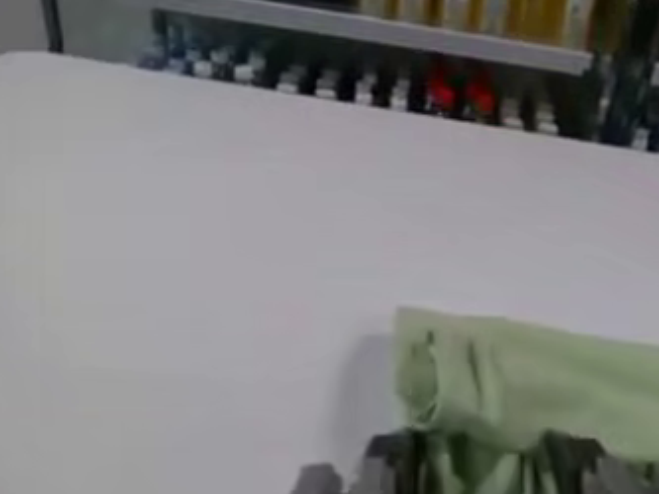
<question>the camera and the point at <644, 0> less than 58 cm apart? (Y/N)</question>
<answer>N</answer>
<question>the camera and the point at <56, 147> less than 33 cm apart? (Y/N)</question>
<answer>N</answer>
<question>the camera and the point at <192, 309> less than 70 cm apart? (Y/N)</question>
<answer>Y</answer>
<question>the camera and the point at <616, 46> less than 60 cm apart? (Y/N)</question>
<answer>N</answer>
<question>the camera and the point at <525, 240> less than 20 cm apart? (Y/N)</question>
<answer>N</answer>
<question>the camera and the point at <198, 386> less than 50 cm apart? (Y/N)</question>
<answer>Y</answer>
